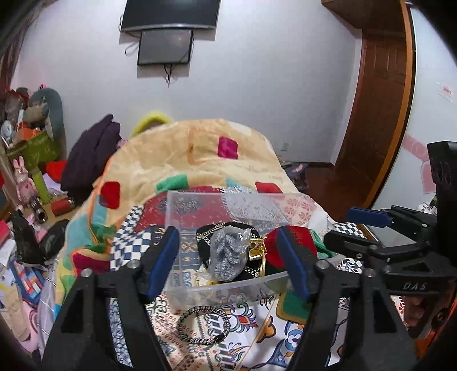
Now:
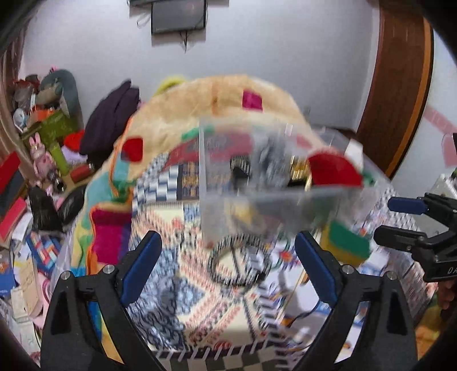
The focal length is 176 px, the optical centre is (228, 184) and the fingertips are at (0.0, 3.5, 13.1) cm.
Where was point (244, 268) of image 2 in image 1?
[207, 330]
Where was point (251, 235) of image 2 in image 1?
[212, 307]
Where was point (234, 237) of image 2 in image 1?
[198, 308]
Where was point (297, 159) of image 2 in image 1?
[255, 240]
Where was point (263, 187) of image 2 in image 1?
[219, 277]
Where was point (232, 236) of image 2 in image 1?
[196, 308]
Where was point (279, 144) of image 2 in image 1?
[234, 237]
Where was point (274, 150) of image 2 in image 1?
[229, 245]
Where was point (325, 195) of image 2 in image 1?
[278, 277]
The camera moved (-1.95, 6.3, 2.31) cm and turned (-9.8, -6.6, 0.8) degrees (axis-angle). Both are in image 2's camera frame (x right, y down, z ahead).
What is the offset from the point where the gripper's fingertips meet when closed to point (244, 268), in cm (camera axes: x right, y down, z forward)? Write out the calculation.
Same point in image 1: (207, 330)
Lens distortion: too large to triangulate
Depth by eye ≈ 16.2 cm
Right of the camera ≈ 1.6 cm
Down from the camera ≈ 8.5 cm
From the fingertips = (right, down, depth) - fingertips = (1.6, 8.5, 16.2) - (0.0, 3.5, 13.1) = (1.6, 5.0, 3.1) cm
Would closing now pinch that exact spot? no
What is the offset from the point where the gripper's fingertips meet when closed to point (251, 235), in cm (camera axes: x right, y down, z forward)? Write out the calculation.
Same point in image 1: (212, 307)
Lens distortion: too large to triangulate
Depth by eye ≈ 18.0 cm
Right of the camera ≈ 2.5 cm
Down from the camera ≈ 5.5 cm
From the fingertips = (right, down, depth) - fingertips = (2.5, 5.5, 18.0) - (0.0, 3.5, 13.1) = (2.5, 2.0, 4.9) cm
Would closing now pinch that exact spot? no
